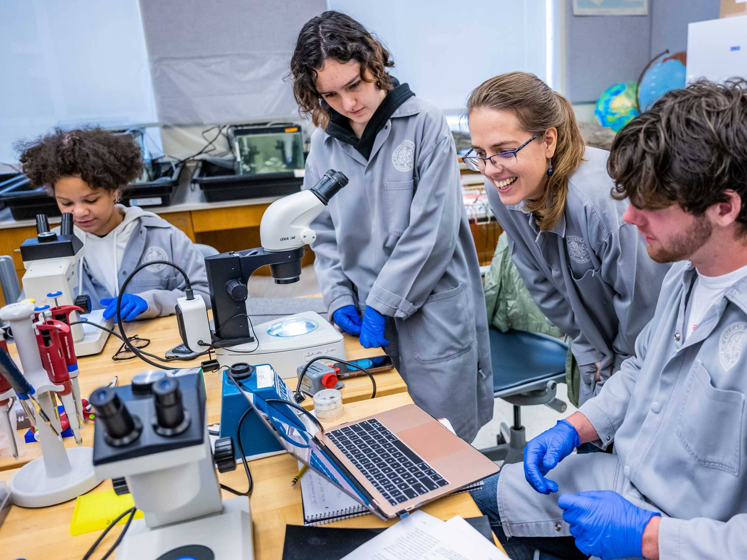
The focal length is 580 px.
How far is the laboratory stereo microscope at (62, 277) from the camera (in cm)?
147.8
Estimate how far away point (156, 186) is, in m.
2.922
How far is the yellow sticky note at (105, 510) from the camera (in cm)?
92.4
